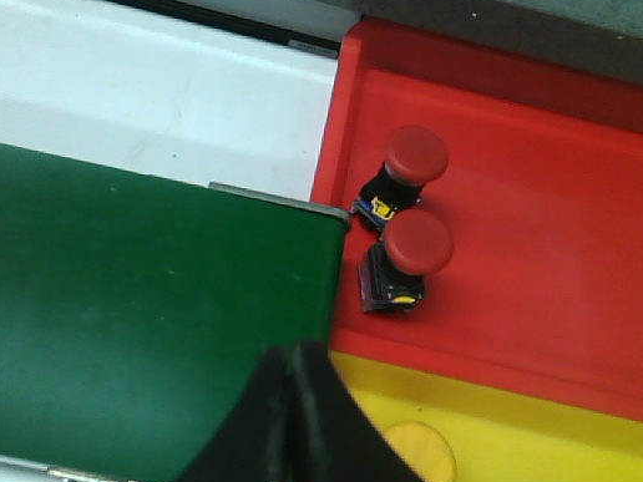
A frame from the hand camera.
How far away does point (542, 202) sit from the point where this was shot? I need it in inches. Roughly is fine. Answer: 18 inches
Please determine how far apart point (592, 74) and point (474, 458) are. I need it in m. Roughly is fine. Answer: 0.28 meters
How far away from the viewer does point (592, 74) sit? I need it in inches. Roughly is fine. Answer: 17 inches
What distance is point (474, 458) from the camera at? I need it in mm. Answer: 358 millimeters
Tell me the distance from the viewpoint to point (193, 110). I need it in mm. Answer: 427 millimeters
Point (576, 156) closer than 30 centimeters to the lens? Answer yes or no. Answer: No
